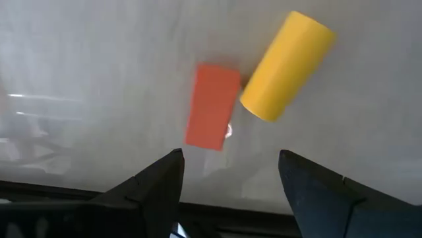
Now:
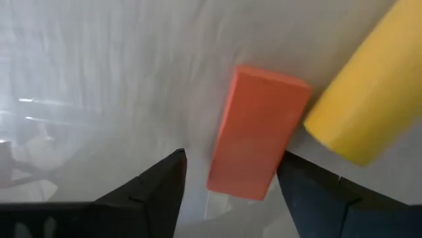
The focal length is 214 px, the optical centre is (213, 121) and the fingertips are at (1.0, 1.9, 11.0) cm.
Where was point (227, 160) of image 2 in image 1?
[196, 126]
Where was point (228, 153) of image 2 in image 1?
[196, 120]
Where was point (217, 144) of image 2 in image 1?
[189, 117]
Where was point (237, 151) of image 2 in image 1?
[201, 119]
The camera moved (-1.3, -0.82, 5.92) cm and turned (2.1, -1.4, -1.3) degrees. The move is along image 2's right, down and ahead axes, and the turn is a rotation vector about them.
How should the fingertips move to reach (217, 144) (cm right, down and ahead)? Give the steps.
Same point in image 1: (189, 117)
Lens distortion: small, but the point shifts too little to triangulate reliably
Depth by eye ≈ 9.1 cm
Right of the camera = (x − centre x) × depth ÷ focal length = (217 − 213) × 9.1 ÷ 214 = 0.2 cm
Down from the camera = (y − centre y) × depth ÷ focal length = (144 − 121) × 9.1 ÷ 214 = 1.0 cm
Offset = (right, down, depth) − fingertips = (0.2, 1.0, 9.1) − (1.0, 1.9, 11.0) = (-0.8, -0.9, -1.9) cm
Would the fingertips close on that exact spot? maybe
